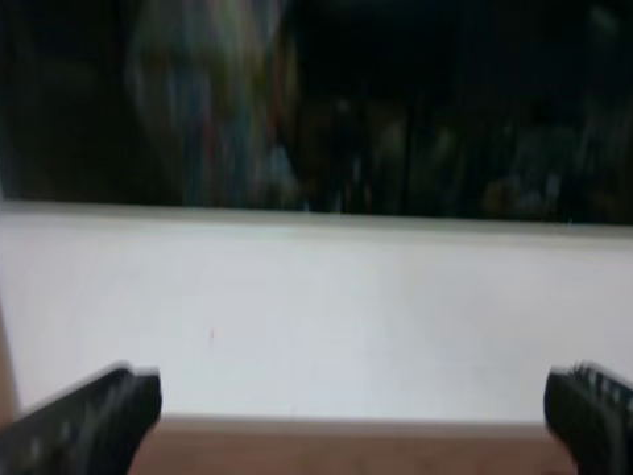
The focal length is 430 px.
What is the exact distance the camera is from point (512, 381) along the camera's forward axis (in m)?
0.772

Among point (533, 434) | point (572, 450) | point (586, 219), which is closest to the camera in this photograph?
point (572, 450)

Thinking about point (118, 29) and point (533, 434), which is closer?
point (118, 29)

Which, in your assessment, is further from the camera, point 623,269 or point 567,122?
point 623,269

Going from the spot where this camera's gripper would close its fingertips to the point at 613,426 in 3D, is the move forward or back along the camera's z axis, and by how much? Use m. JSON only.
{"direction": "back", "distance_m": 0.020}

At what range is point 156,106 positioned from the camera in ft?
2.164

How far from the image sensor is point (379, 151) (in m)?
0.659

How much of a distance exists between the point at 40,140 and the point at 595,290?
946mm

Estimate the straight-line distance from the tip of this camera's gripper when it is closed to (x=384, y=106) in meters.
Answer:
0.598

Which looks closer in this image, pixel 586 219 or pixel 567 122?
pixel 567 122

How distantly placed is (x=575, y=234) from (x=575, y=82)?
0.246 metres

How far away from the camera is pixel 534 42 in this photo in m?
0.591

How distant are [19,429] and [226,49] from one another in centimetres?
64.1

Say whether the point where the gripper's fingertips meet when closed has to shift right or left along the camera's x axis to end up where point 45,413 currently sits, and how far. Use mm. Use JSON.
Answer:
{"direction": "left", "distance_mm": 51}

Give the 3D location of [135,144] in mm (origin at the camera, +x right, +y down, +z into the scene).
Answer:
(-275, -142, 679)

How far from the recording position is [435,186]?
67.0 cm

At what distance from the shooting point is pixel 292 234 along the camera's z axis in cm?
70.0

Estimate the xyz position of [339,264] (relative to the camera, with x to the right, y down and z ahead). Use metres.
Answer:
(0.040, 0.045, 0.712)

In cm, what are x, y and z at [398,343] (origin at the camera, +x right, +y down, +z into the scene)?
(14.8, 18.9, 75.2)

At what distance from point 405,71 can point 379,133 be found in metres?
0.097

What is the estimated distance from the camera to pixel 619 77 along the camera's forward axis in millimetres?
596

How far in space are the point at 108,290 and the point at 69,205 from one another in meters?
0.150

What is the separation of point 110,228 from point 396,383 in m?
0.554

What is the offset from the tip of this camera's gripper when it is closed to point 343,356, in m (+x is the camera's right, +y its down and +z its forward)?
(0.042, 0.179, 0.667)

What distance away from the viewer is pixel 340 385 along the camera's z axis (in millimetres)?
779

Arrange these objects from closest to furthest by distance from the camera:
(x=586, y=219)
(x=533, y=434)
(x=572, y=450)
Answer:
(x=572, y=450) < (x=586, y=219) < (x=533, y=434)

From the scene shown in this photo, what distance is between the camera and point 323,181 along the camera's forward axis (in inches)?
26.74
